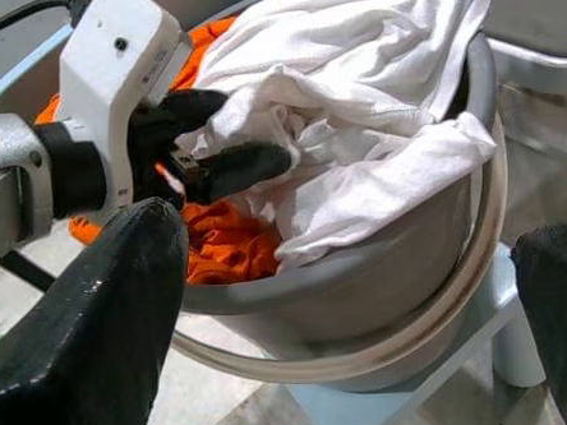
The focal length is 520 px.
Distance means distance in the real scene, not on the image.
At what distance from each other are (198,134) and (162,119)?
6.0cm

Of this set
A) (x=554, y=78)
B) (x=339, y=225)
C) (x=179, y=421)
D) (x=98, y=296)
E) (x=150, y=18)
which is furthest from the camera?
(x=179, y=421)

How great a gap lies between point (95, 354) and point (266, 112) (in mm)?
279

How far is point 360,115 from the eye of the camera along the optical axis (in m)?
0.341

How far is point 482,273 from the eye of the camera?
0.397 metres

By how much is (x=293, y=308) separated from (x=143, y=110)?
0.442 ft

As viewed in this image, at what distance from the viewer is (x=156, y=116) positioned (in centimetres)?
27.5

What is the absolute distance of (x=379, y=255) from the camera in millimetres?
279

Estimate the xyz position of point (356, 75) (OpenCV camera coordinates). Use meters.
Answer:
(0.051, -0.094, 0.358)

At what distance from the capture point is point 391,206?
0.267m

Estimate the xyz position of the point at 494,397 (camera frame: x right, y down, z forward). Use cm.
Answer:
(31.6, 27.8, 73.8)

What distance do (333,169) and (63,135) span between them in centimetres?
15.4

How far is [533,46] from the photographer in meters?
0.554

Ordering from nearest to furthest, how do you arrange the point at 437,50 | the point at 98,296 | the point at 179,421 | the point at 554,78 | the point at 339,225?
the point at 98,296, the point at 339,225, the point at 437,50, the point at 554,78, the point at 179,421

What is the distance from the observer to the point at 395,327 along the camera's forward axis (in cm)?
37.6

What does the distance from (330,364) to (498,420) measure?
504 mm

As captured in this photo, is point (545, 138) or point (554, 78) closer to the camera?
point (554, 78)

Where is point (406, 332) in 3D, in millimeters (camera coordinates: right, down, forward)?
(93, 91, 378)

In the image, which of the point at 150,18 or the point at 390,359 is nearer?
the point at 150,18

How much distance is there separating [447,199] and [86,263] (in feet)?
0.831

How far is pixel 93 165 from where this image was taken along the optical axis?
0.254 m

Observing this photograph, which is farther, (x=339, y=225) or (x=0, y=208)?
(x=339, y=225)

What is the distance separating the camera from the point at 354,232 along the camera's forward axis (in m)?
0.272
